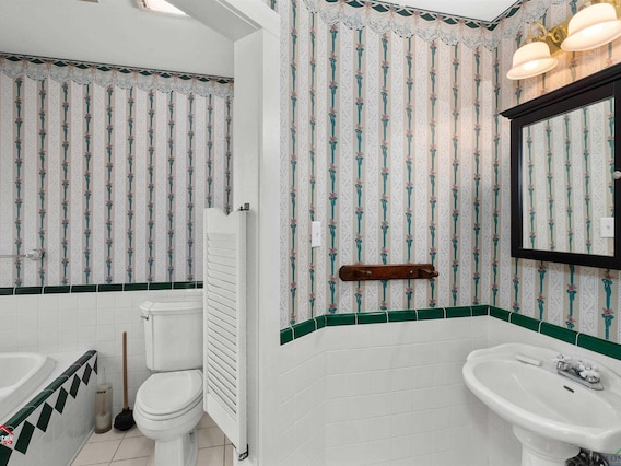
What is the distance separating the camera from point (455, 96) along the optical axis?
1.86m

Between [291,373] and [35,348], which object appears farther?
[35,348]

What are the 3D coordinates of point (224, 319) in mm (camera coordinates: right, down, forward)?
(-366, 370, 1486)

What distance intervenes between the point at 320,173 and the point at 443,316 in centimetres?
99

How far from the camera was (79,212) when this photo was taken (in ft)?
7.87

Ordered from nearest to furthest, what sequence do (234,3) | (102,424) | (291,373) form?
1. (234,3)
2. (291,373)
3. (102,424)

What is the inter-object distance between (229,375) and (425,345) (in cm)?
100

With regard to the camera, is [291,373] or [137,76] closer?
[291,373]

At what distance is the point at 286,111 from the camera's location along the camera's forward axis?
147 cm

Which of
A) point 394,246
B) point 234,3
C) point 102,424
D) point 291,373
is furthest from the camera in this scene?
point 102,424

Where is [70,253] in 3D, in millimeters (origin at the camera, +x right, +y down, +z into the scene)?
(-1651, 139, 2386)

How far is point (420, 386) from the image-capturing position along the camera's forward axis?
1824mm

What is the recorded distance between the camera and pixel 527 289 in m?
1.74

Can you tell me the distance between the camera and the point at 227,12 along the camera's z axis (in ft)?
4.09

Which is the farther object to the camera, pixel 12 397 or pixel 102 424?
pixel 102 424

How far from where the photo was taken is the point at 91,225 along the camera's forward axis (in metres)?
2.42

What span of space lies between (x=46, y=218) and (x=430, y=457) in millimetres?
2780

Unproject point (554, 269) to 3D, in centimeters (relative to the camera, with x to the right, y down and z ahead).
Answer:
(111, 17, 162)

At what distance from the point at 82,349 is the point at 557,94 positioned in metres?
3.09

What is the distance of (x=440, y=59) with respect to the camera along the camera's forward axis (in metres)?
1.84

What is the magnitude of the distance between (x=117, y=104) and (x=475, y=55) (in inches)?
91.3

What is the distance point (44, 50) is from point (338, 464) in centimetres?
303

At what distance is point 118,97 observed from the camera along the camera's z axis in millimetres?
2465
